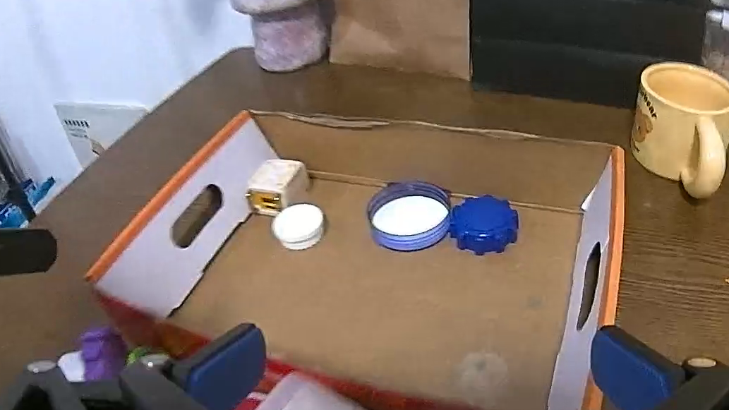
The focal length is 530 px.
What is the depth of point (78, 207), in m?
0.499
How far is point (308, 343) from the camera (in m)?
0.345
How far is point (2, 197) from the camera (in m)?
1.423
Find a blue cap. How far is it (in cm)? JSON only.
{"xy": [485, 224], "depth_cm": 39.5}
